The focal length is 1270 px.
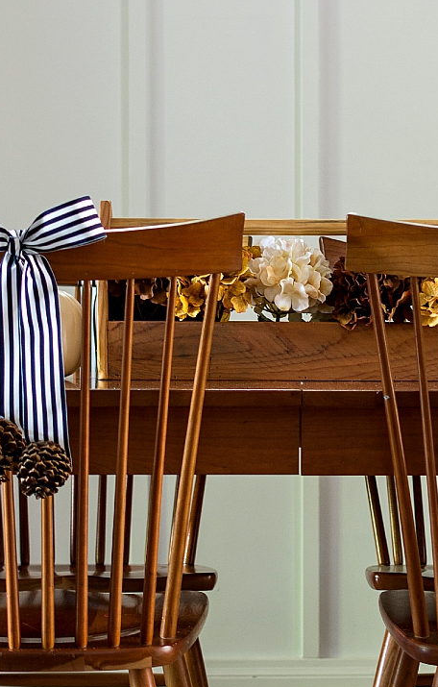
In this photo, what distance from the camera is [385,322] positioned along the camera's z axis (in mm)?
1945

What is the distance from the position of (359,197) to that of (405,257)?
4.54ft

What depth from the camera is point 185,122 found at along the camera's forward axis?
9.26 feet

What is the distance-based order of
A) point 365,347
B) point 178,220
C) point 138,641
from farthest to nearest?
point 178,220
point 365,347
point 138,641

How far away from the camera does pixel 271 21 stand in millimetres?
2816

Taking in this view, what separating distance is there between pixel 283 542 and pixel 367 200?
0.78m

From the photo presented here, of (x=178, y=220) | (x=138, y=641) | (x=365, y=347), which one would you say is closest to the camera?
(x=138, y=641)

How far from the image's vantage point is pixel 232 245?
144 centimetres

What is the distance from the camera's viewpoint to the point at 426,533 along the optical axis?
96.8 inches

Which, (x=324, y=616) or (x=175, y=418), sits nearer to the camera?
(x=175, y=418)

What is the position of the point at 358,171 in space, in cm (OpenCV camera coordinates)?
(31, -38, 281)

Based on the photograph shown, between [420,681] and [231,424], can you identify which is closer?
[231,424]

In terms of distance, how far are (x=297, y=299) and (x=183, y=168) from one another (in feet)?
3.26

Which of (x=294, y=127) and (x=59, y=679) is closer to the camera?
(x=59, y=679)

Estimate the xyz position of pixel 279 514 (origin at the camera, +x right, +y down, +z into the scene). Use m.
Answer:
(0.13, 0.38, 2.80)

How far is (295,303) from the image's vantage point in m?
1.90

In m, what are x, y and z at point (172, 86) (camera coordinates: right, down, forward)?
(-0.10, -0.56, 2.82)

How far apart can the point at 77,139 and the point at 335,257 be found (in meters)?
0.99

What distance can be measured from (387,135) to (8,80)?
842mm

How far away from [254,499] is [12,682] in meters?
1.02

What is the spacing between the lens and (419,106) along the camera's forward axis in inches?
110

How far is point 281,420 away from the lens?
1.58m

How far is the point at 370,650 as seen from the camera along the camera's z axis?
2.79 meters
